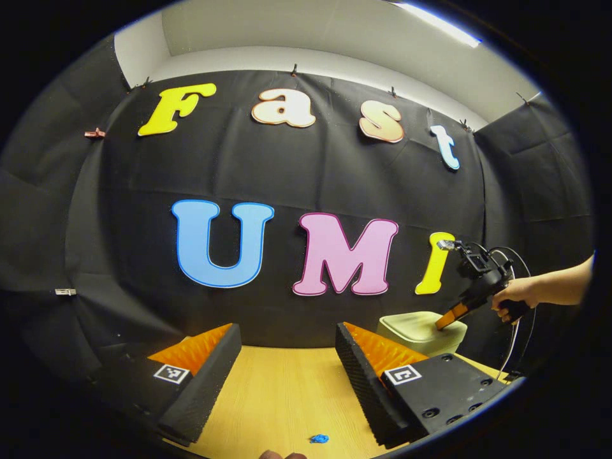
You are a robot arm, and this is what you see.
From this vantage point, how far off is the bin @ (417, 331)? Answer in a sentence. From where the picture was taken, the bin @ (417, 331) is about 36.8 centimeters away.
Kindly provide the distance between pixel (357, 222) and the bin @ (417, 331). Answer in a sentence. Taking depth into account, pixel (357, 222) and the bin @ (417, 331) are 42.6 centimeters apart.
Roughly how far is pixel (308, 173) from pixel (408, 220) in the actual scene? Answer in a sentence. The estimated distance from pixel (408, 220) to pixel (308, 173) is 41.3 centimeters.
